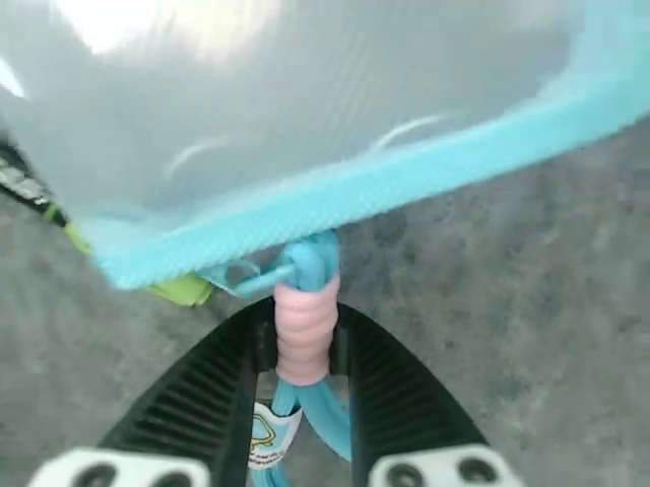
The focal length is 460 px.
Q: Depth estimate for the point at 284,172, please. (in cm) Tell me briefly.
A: Approximately 13 cm.
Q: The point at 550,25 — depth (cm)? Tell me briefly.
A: 11 cm, roughly.
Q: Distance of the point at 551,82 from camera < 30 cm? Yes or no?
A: yes
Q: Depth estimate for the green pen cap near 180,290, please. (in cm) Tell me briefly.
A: The depth is 13 cm.
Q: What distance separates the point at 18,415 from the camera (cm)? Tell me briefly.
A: It's 17 cm away.
